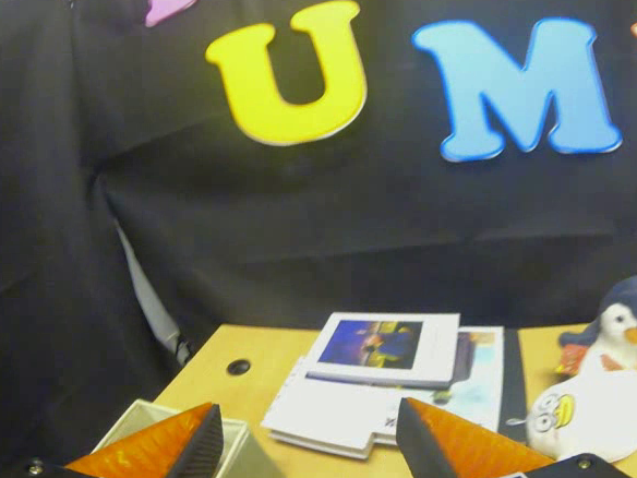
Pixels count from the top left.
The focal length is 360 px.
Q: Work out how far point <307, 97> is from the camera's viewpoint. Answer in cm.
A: It's 66.1 cm away.
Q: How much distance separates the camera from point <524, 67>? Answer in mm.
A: That's 480 mm.
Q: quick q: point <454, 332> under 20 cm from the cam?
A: no
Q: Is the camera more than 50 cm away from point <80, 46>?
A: yes
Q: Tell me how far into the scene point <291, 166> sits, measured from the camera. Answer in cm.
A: The depth is 73.2 cm.
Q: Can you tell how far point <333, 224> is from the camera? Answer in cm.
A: Somewhere near 75.5 cm.
